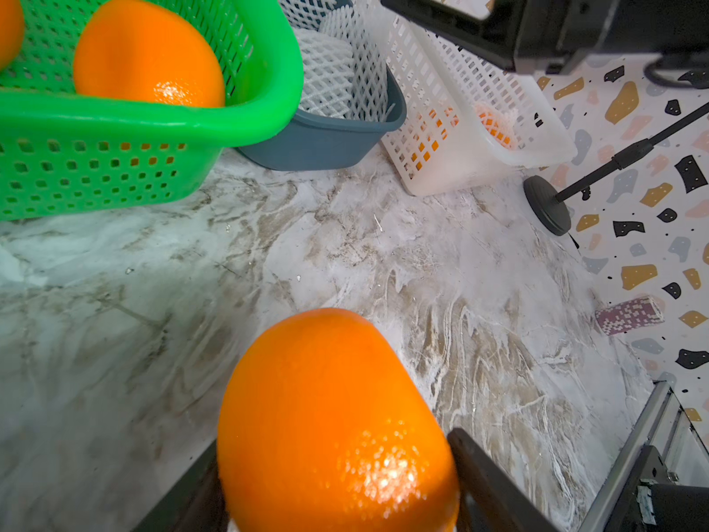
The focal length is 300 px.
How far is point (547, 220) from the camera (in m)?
0.498
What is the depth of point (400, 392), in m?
0.078
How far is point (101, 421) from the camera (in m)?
0.134
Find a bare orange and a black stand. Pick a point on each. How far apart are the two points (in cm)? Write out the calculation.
Bare orange: at (334, 404), depth ≈ 7.1 cm
Black stand: at (547, 203), depth ≈ 51.7 cm
Difference across the image ≈ 39.1 cm
Depth difference = 51.7 − 7.1 = 44.6 cm
Distance = √(difference across the image² + depth difference²) = √(39.1² + 44.6²) = 59.3 cm
